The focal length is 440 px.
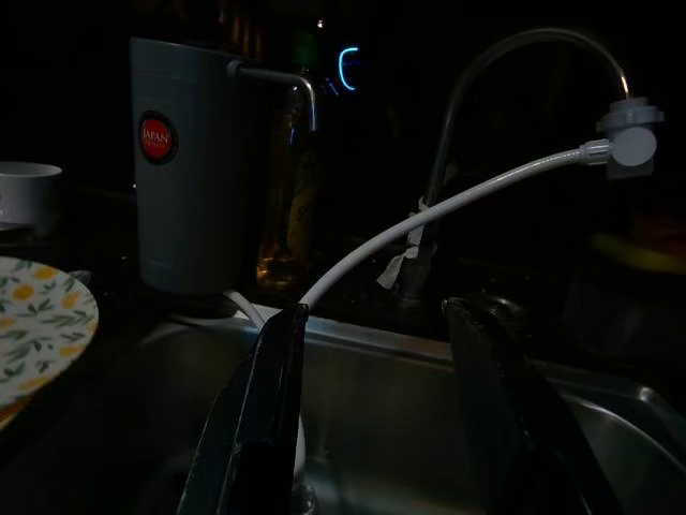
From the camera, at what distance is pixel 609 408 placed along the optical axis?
0.412 meters

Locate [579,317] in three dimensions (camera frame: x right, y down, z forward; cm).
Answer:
(26.1, 7.5, 47.7)

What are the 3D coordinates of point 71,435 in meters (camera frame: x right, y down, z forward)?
(-0.198, 0.136, 0.315)

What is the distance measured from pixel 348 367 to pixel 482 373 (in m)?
0.382

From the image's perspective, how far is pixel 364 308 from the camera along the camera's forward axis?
0.492 m

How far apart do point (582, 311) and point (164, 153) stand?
465mm

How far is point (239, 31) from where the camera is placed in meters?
0.483

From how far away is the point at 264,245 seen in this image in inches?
19.28

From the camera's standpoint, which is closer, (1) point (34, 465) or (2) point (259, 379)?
(2) point (259, 379)

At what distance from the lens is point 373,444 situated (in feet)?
1.516

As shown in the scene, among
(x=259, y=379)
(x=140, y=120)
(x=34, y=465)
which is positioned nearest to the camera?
(x=259, y=379)

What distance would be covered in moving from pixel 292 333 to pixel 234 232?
38.7 centimetres

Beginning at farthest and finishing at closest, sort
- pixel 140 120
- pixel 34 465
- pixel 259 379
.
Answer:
pixel 140 120
pixel 34 465
pixel 259 379

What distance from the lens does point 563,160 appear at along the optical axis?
0.344 meters

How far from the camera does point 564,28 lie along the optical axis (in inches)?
13.77

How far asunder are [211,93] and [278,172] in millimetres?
101

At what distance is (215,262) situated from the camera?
46.0 centimetres

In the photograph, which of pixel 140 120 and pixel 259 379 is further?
pixel 140 120

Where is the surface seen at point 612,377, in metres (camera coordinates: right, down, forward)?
(0.275, 0.131, 0.441)

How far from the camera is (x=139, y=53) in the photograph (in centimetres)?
38.9

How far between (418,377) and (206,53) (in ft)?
1.204

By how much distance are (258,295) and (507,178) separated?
29.0 cm

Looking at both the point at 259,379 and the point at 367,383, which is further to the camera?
the point at 367,383
